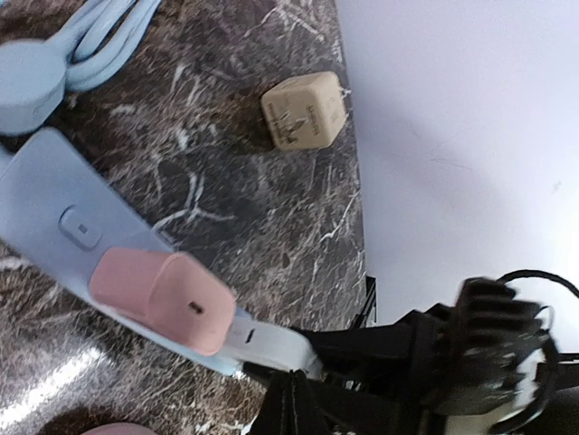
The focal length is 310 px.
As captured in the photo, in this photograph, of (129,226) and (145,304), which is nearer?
(145,304)

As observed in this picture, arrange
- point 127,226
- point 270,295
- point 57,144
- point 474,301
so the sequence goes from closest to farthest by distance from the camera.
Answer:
point 474,301, point 57,144, point 127,226, point 270,295

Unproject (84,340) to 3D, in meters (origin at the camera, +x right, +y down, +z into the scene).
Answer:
(-0.101, 0.062, 0.128)

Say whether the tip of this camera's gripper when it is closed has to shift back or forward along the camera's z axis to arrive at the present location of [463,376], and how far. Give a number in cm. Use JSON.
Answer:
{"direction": "back", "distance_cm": 3.2}

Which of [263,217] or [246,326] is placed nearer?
[246,326]

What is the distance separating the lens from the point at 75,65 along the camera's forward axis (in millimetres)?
85

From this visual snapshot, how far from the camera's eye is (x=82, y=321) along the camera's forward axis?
0.422ft

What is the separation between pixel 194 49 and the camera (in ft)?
0.61

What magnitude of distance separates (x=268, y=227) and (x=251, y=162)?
62 mm

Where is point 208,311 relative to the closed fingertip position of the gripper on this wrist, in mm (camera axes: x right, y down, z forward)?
(-30, -20, 18)

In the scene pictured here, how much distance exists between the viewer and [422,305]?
2.131ft

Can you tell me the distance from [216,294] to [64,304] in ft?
0.27

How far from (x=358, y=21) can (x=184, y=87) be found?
0.45m

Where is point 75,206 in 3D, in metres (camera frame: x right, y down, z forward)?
(-0.080, -0.005, 0.102)

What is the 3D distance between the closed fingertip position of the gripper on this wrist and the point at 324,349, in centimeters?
5.2

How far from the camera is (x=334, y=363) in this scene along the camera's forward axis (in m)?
0.15

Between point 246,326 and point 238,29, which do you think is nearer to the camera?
point 246,326

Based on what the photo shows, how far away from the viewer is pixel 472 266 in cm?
56.6

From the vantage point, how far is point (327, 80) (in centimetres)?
24.8

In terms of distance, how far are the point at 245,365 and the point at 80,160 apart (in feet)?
0.39

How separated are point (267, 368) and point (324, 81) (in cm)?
22.1

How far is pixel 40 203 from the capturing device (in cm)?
8.9

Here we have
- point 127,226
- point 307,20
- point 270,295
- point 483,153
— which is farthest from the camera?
point 483,153

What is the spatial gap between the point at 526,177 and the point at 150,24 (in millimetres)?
621

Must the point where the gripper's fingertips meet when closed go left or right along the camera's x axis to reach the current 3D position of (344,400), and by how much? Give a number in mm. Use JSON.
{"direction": "right", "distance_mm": 25}

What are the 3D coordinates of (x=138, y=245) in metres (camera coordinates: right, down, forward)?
(-0.065, 0.012, 0.131)

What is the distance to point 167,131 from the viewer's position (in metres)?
0.17
